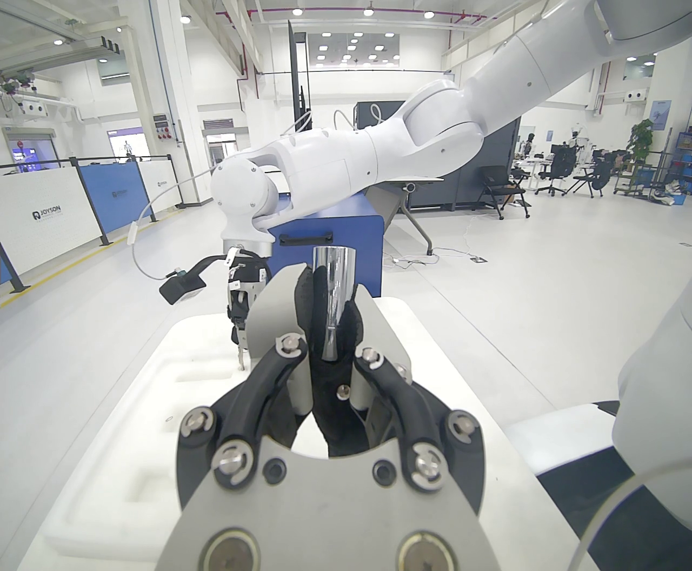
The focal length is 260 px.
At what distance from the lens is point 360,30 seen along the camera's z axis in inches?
217.09

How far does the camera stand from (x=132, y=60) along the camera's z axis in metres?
3.93

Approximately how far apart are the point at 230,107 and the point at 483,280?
7.06 metres

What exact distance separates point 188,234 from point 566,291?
175.98 inches

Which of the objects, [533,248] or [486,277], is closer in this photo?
[486,277]

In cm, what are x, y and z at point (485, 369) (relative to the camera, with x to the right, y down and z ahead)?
(78.7, 40.1, 129.0)

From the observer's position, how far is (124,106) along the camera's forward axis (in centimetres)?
466.1

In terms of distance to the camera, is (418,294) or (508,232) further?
(508,232)

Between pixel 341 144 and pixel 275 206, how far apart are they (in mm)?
129

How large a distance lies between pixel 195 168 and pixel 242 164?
628.6cm

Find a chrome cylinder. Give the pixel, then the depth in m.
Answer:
(335,269), 0.125 m

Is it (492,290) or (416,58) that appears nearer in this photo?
(492,290)

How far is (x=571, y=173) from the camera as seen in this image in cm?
489.9

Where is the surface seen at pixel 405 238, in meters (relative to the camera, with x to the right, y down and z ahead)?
(0.912, -0.636, 3.173)

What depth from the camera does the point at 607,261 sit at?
7.687 feet

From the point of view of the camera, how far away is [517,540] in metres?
0.24

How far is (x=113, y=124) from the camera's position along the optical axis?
4.76 metres

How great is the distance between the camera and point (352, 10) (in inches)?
199.97

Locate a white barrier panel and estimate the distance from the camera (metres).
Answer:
(50, 215), 2.779 metres
